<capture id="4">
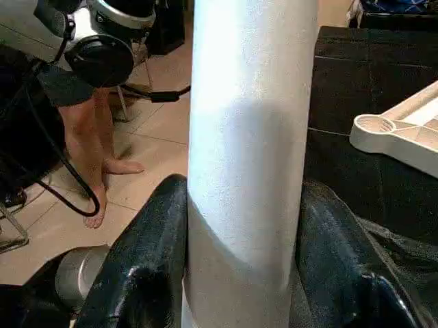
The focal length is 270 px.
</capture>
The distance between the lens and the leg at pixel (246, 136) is 7.5 cm.
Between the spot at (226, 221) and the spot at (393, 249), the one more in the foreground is the spot at (226, 221).
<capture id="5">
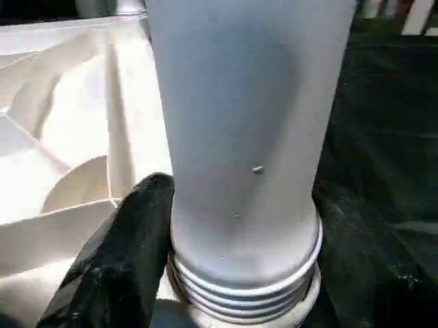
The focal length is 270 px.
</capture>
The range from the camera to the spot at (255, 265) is 6.8 cm.
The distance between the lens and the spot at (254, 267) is 6.8 cm.
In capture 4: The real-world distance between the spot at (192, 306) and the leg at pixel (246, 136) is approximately 5.8 cm.
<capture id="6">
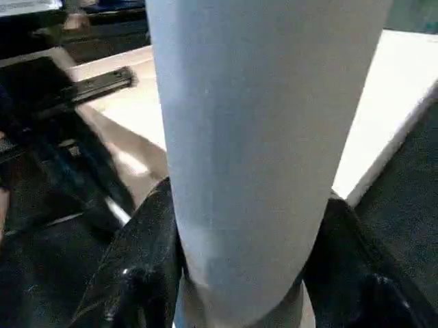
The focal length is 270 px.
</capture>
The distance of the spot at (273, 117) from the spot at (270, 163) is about 0.9 cm.
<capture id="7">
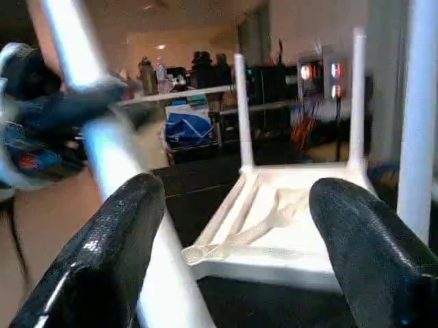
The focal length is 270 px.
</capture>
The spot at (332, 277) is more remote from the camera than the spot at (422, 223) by 11.7 cm.
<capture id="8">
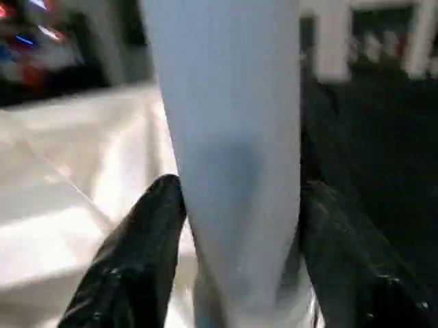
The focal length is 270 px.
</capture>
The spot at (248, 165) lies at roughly 5.6 cm from the camera.
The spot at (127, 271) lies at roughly 4.9 cm from the camera.
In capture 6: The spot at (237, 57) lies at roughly 4.3 cm from the camera.
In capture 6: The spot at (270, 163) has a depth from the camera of 5.2 cm.
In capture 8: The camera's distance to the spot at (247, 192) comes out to 5.9 cm.
